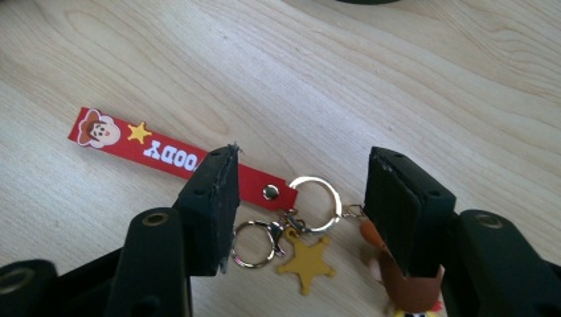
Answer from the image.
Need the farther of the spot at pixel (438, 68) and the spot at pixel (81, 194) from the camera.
the spot at pixel (438, 68)
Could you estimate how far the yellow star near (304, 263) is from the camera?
145 millimeters
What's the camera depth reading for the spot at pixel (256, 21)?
161 millimeters
